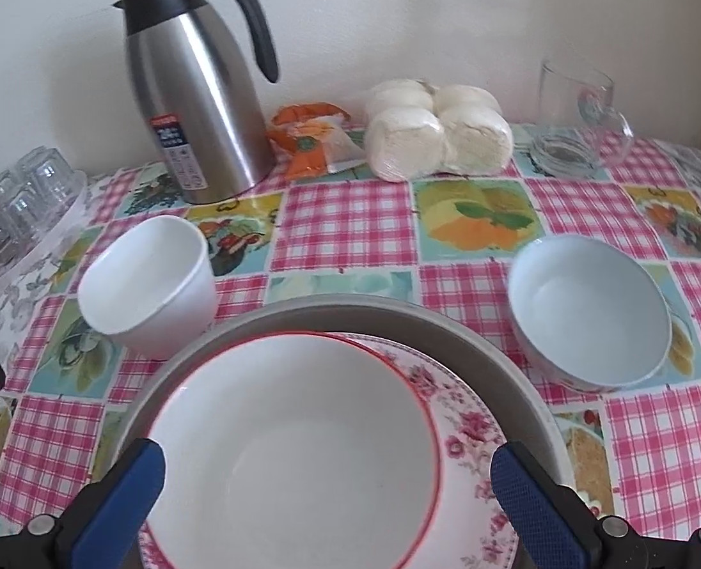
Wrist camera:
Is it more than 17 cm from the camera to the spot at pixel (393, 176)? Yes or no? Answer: Yes
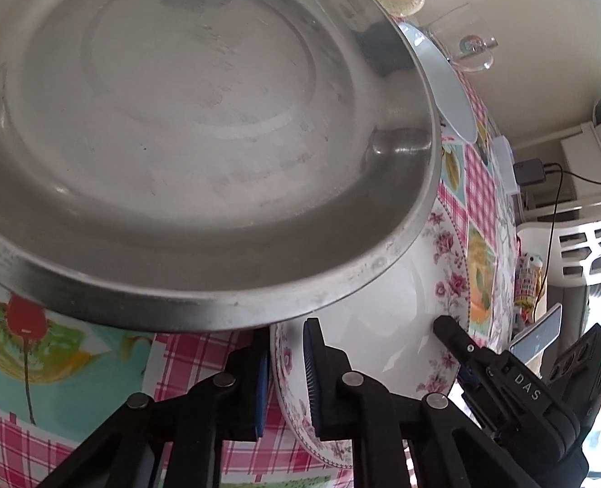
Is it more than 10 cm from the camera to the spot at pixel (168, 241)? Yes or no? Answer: No
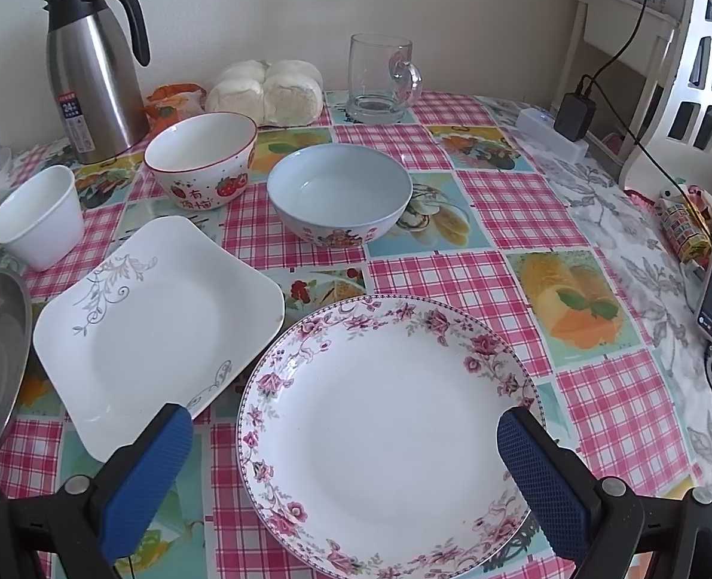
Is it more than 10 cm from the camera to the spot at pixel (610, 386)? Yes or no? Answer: Yes
